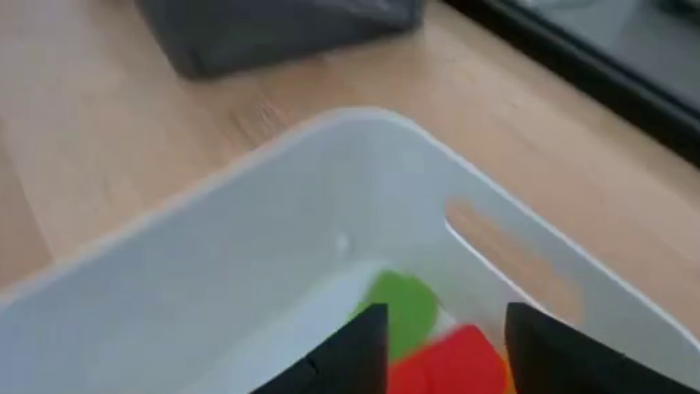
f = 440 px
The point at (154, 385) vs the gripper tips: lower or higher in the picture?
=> In the picture, the point at (154, 385) appears lower than the gripper tips.
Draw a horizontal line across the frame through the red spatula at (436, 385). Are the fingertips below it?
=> No.
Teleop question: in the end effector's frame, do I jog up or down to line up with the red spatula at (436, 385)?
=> It's down in the gripper's frame.
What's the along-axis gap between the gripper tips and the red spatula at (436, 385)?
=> 1 inch forward.
